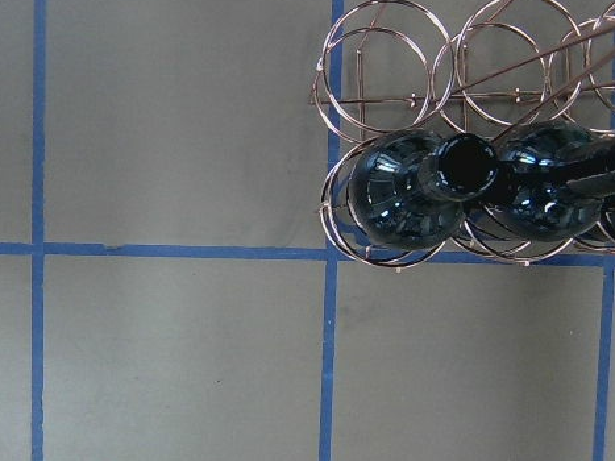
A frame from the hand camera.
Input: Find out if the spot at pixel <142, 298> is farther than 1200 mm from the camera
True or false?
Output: False
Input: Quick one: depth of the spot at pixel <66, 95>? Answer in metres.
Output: Looks like 0.501 m.
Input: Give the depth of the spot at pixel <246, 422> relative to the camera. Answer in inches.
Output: The depth is 20.2 in.
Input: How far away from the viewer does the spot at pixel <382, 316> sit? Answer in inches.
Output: It's roughly 20.3 in from the lens.
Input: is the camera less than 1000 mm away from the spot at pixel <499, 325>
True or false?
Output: True
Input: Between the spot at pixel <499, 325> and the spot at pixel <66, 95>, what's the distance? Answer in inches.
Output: That's roughly 16.2 in.
